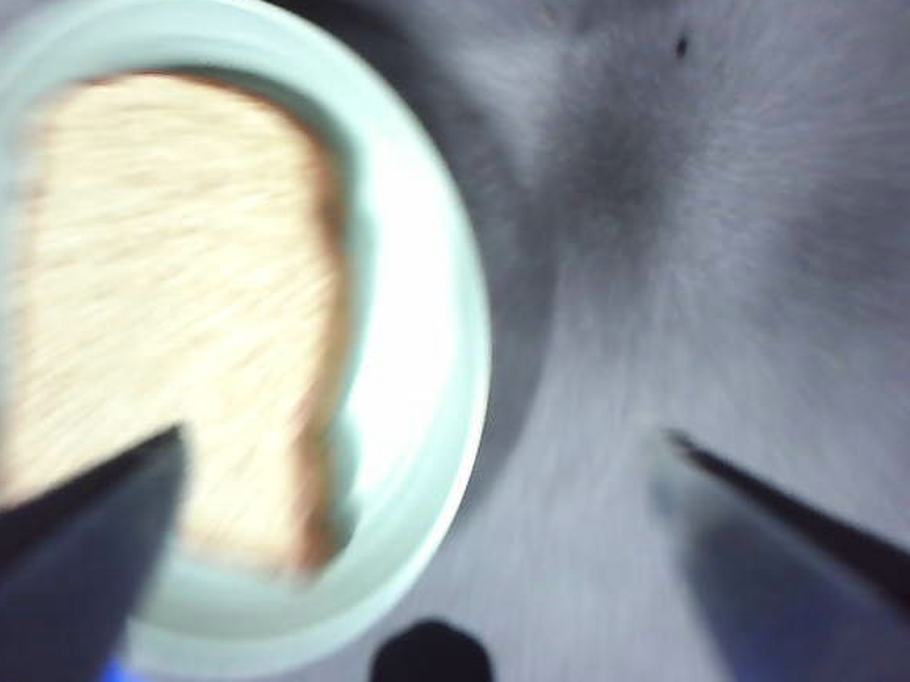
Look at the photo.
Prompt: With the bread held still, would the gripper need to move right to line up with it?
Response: no

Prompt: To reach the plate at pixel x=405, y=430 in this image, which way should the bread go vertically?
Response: down

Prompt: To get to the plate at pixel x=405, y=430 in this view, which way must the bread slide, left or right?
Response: right

